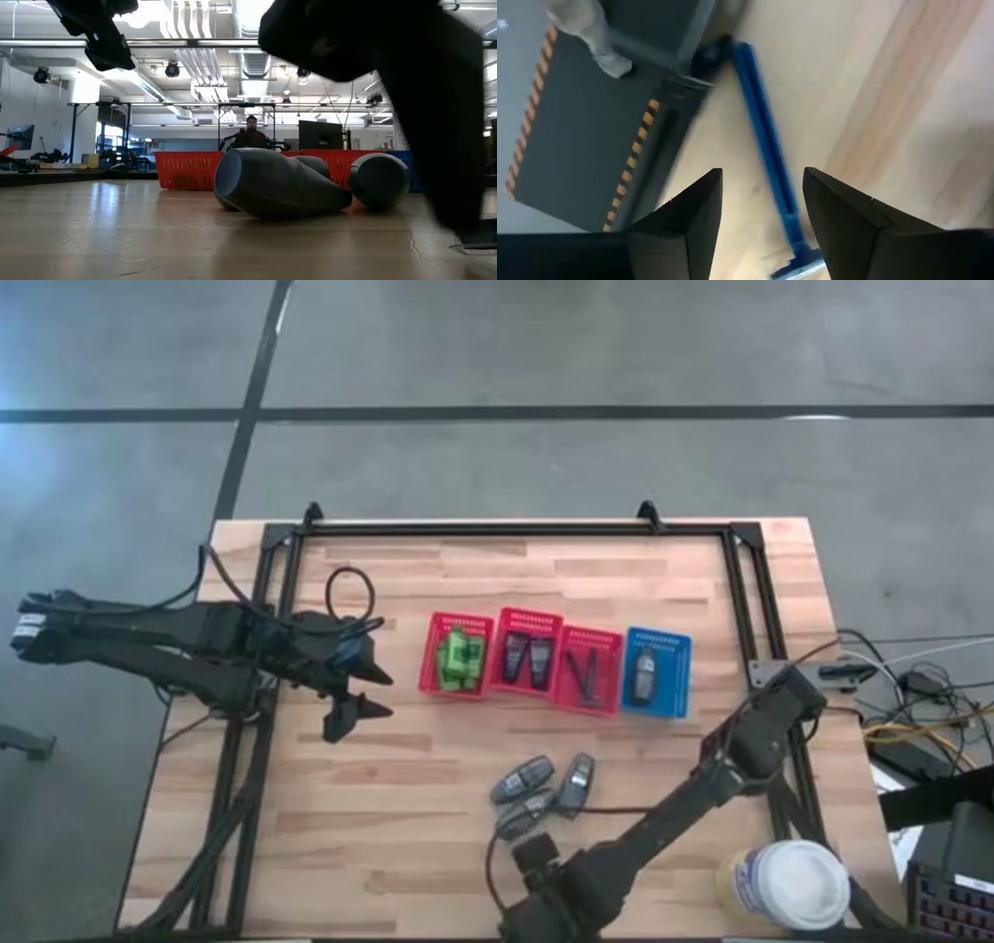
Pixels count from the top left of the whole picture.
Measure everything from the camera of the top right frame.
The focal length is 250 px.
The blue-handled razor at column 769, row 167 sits 1.3cm from the gripper's fingertips.
